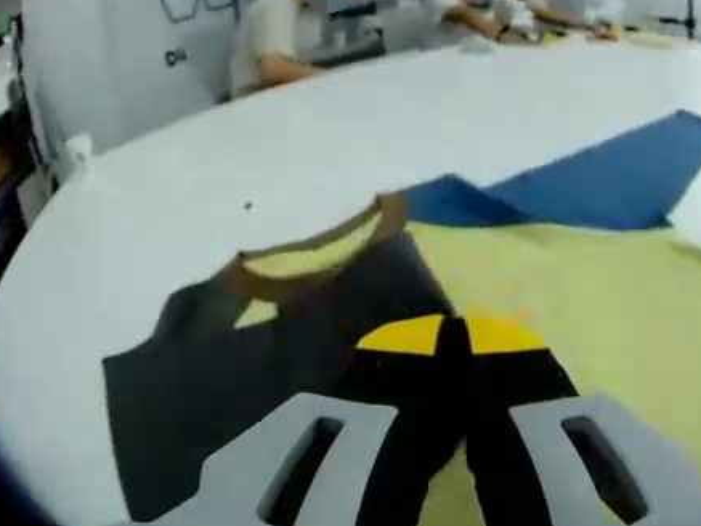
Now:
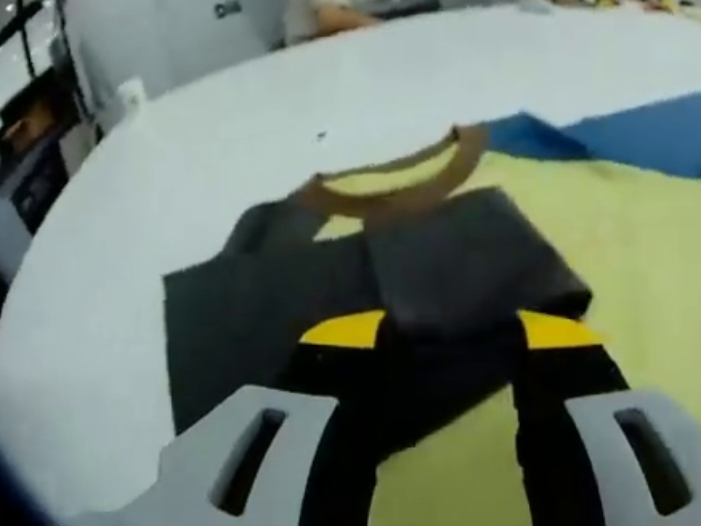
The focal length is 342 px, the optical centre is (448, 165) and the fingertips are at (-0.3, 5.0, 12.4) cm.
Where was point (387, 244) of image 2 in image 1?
[302, 331]
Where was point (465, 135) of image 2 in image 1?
[388, 204]
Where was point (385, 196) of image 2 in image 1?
[303, 278]
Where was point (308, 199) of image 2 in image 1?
[231, 281]
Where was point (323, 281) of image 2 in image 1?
[242, 373]
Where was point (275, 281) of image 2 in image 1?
[199, 371]
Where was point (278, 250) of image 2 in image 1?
[201, 337]
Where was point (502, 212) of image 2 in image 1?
[424, 289]
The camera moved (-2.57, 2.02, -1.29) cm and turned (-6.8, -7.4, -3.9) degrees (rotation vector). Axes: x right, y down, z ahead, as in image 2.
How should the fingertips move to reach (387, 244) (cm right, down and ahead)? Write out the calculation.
Same point in image 1: (302, 331)
Lens distortion: too large to triangulate
Depth by eye ≈ 17.6 cm
Right of the camera = (x - centre x) · depth / focal length = (387 - 448) · 17.6 / 342 = -3.1 cm
Down from the camera = (y - centre y) · depth / focal length = (244 - 165) · 17.6 / 342 = 4.1 cm
From the fingertips = (right, down, depth) - fingertips = (-3.1, 4.1, 17.6) - (-0.3, 5.0, 12.4) = (-2.8, -0.9, 5.2) cm
Is that point where the fingertips would close? no
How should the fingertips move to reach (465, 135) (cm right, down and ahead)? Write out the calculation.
Same point in image 1: (388, 204)
Lens distortion: small
Without the rotation = (388, 204) rotated by (6.8, 7.4, 3.9) degrees = (432, 160)
Parallax in x = 432 - 465 = -33 px
Pixels from centre = 432 - 448 = -16 px
Depth = (focal length · move right - pixels from centre · move ahead) / parallax = (342 · (-2.57) - (-16) · (-1.29)) / (-33) = (-878.94 - 20.64) / (-33) = -899.58 / (-33) = 27.3 cm
Right of the camera = (x - centre x) · depth / focal length = (465 - 448) · 27.3 / 342 = 1.4 cm
Down from the camera = (y - centre y) · depth / focal length = (135 - 165) · 27.3 / 342 = -2.4 cm
From the fingertips = (right, down, depth) - fingertips = (1.4, -2.4, 27.3) - (-0.3, 5.0, 12.4) = (1.7, -7.4, 14.9) cm
Is that point where the fingertips would close? no
